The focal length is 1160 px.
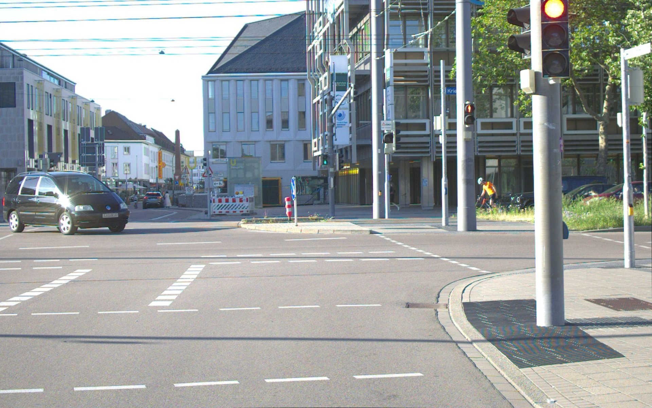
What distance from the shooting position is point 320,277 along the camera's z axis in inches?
709

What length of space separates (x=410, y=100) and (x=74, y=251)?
49.7m

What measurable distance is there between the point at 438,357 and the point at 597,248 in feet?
51.4

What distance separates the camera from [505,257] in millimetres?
22248

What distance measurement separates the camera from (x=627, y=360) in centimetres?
944

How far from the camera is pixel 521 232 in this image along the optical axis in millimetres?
29349

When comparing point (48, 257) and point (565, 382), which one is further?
point (48, 257)

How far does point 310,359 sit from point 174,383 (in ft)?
5.01

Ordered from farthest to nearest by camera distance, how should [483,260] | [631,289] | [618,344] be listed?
[483,260] > [631,289] > [618,344]

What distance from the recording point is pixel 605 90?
6820 centimetres

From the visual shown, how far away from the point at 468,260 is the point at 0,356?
1274 cm

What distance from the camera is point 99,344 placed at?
10.7 m

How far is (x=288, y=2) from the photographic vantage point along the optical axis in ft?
114

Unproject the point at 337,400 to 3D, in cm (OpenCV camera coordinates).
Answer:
(10, 140, 818)

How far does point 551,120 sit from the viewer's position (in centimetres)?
6766

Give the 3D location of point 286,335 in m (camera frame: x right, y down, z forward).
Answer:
(-0.37, 1.32, 11.44)

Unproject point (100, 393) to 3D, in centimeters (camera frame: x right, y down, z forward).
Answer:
(-161, 138, 838)

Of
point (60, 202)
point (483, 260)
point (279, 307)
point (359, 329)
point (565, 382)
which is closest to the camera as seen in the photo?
point (565, 382)

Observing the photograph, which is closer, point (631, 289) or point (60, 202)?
point (631, 289)

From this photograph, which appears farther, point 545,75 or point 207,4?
point 545,75

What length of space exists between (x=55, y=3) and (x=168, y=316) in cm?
2279

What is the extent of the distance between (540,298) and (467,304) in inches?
41.3

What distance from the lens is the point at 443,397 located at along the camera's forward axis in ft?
27.2
